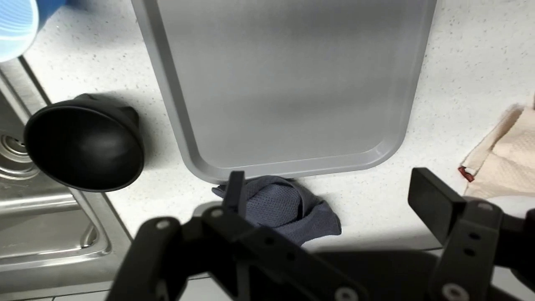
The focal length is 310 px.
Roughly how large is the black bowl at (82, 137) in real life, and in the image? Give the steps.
Actual size ≈ 12.4 cm
Edges: (28, 152), (141, 139)
Size in the image = √((141 - 28)² + (152 - 139)²) = 114 px
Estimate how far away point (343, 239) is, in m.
0.579
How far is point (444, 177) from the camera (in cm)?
49.8
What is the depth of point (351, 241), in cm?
58.5
